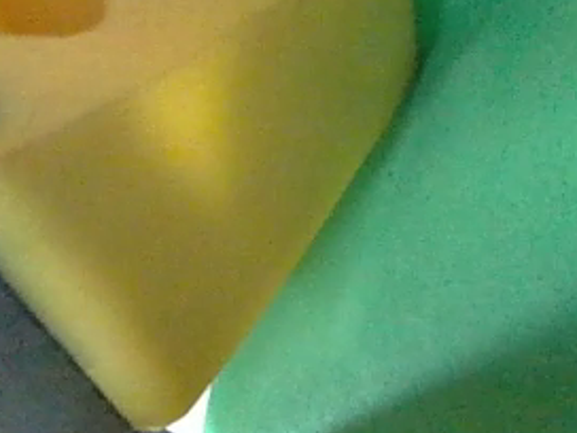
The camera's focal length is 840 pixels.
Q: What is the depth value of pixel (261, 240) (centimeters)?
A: 6.4 cm.
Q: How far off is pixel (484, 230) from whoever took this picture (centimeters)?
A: 7.1 cm.
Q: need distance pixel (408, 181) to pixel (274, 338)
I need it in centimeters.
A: 2.7 cm.
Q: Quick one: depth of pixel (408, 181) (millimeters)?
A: 76 mm.
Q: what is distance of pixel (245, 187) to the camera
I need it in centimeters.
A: 5.9 cm.
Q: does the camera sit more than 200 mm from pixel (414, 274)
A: No.
